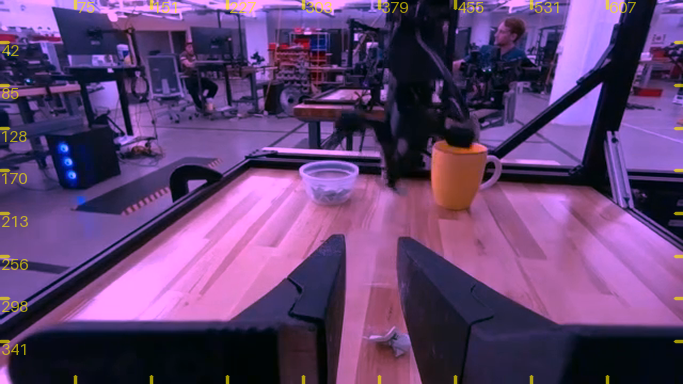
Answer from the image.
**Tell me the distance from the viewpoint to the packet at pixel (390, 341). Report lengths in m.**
about 0.31 m

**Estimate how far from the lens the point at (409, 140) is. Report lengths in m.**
about 0.44 m

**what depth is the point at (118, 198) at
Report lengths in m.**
about 2.77 m

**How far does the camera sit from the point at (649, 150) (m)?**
about 3.01 m

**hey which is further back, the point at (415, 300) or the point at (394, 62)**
the point at (394, 62)

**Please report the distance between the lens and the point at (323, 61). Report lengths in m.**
about 4.01 m

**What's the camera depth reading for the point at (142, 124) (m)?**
about 4.45 m

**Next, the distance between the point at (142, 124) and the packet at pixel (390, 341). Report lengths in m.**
about 5.03 m

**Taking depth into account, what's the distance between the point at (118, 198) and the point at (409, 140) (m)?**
about 3.01 m

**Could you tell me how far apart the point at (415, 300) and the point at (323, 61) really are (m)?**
about 4.24 m

